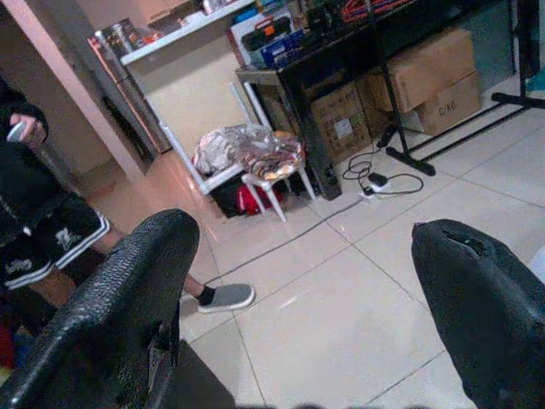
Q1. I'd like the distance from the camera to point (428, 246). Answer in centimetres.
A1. 9.1 centimetres

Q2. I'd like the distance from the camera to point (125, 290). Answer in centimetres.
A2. 6.3 centimetres

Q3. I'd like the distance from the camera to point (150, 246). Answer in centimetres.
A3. 7.5 centimetres

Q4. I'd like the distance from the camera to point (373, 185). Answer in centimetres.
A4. 153.4 centimetres

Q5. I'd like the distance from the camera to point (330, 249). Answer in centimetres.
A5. 140.4 centimetres

